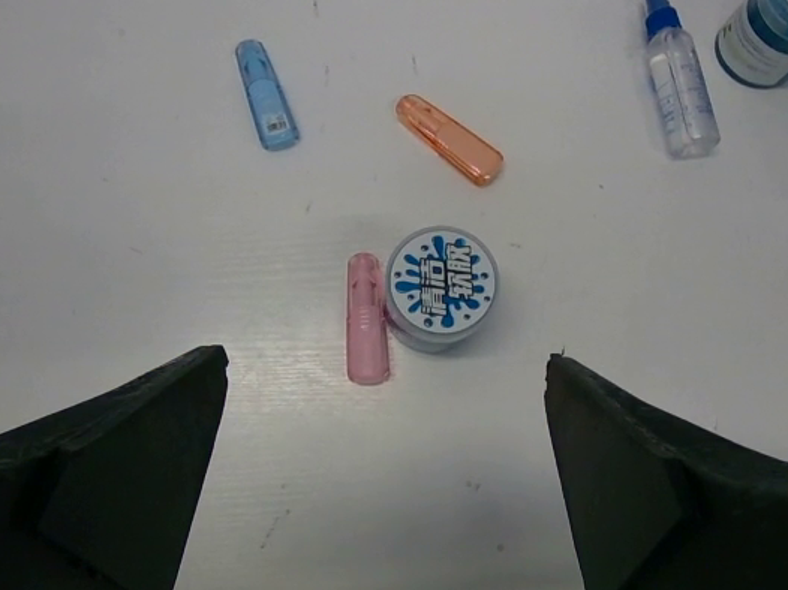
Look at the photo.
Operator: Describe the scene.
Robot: A white, slightly marked tabletop is seen from above, with two dark gripper fingers reaching in from the bottom corners. Three small translucent cases in blue, orange and pink lie on it, along with a round tub whose lid has a blue splash design. A clear bottle with a blue top and part of another container are at the upper right.
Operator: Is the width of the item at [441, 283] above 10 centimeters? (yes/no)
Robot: No.
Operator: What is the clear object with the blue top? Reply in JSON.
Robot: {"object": "spray bottle"}
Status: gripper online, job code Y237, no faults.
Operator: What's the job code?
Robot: The job code is Y237.
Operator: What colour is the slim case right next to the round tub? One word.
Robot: Pink
